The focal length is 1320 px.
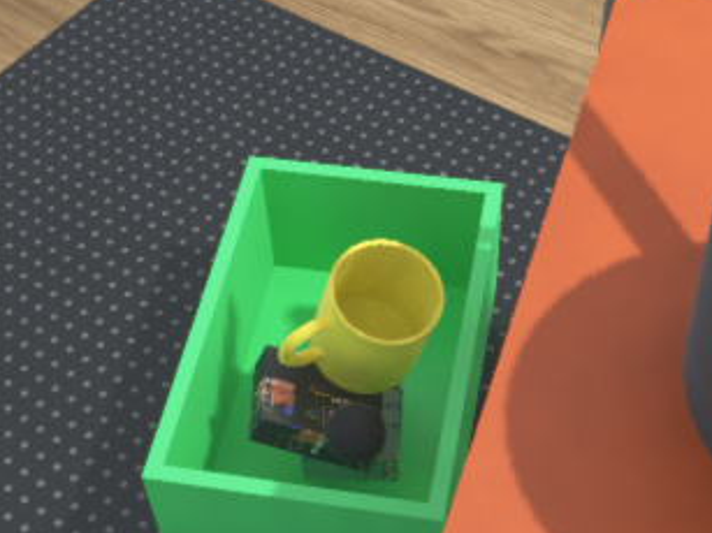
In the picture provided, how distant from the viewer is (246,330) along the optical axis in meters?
1.06

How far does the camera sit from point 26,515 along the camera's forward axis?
3.232 ft

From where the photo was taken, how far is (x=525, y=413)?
0.60m

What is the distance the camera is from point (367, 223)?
1069mm

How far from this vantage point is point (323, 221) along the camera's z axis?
1077mm

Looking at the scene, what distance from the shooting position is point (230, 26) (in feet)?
4.41

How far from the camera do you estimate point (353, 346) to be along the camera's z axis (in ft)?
2.96

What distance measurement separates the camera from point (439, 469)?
2.810ft

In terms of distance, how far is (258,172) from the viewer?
1.04 meters
